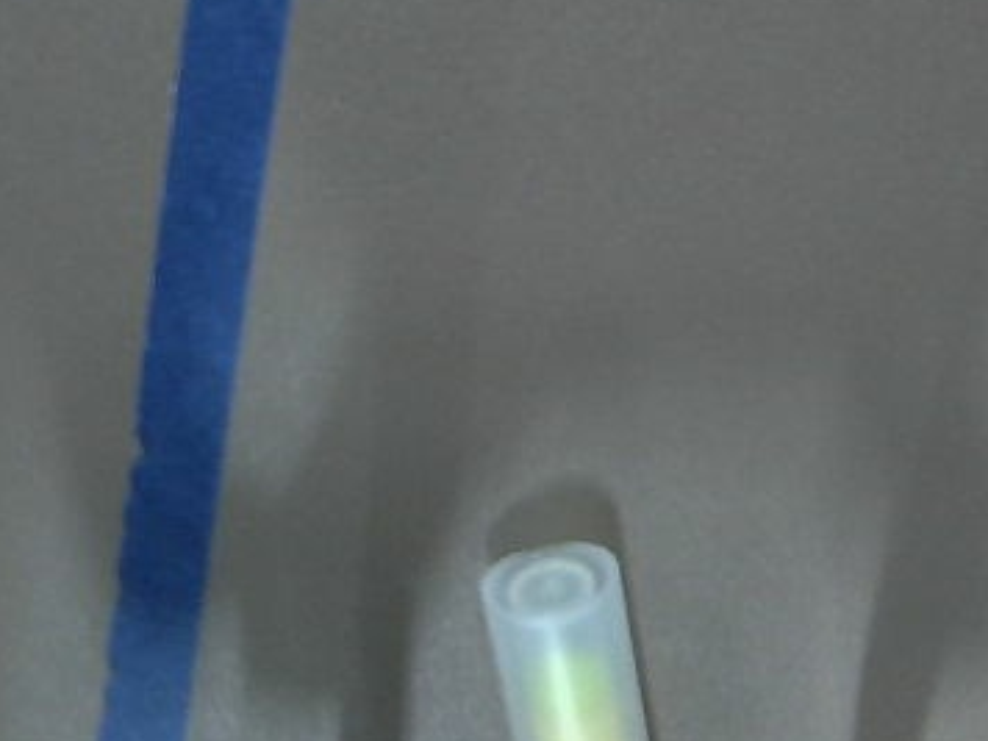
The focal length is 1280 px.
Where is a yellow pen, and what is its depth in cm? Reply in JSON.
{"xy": [556, 600], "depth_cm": 14.3}
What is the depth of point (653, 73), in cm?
13.6
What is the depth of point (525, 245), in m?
0.14
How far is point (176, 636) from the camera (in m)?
0.15
